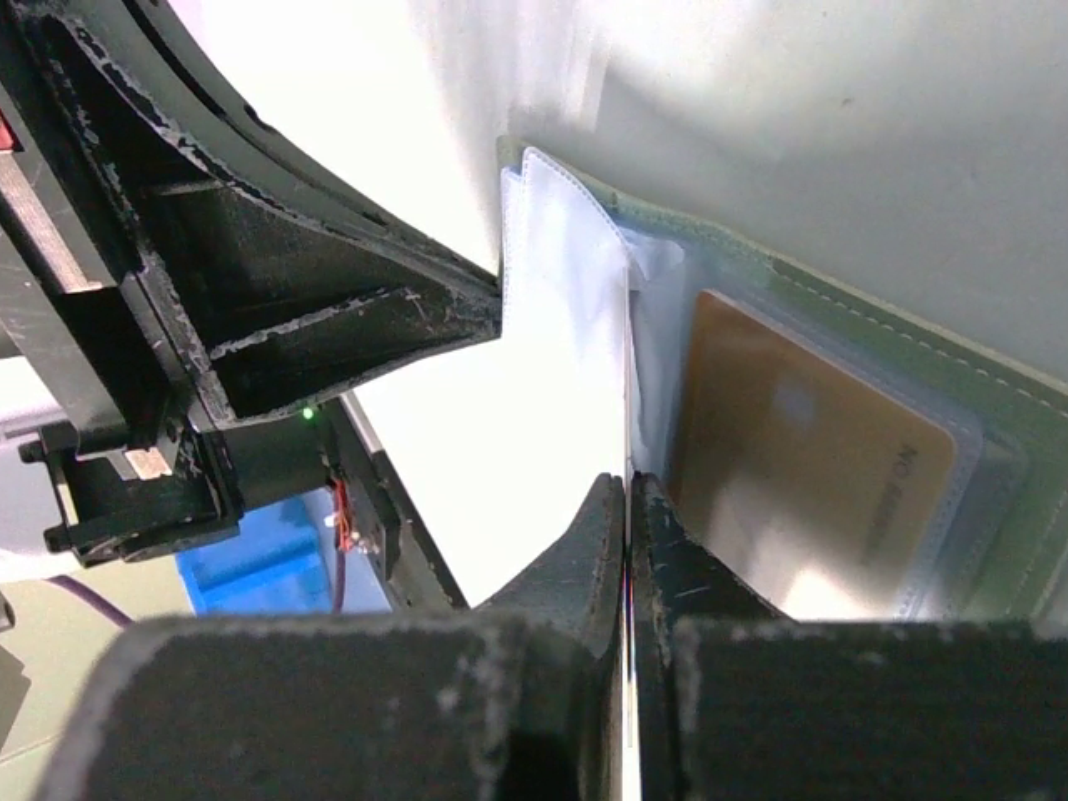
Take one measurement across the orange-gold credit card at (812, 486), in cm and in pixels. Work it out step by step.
Real size ~ 5.5 cm
Endpoints: (679, 410), (918, 547)
Apparent size = sqrt((918 - 679)**2 + (547 - 410)**2) = 275 px
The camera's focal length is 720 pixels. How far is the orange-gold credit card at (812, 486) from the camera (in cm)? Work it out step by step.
Depth = focal length * real size / apparent size = 720 * 5.5 / 275 = 14.4 cm
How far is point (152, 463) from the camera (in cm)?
16.4
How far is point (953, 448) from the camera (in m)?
0.11
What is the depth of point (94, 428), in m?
0.16
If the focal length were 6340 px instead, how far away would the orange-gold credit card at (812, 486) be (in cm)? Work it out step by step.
Depth = focal length * real size / apparent size = 6340 * 5.5 / 275 = 126.8 cm
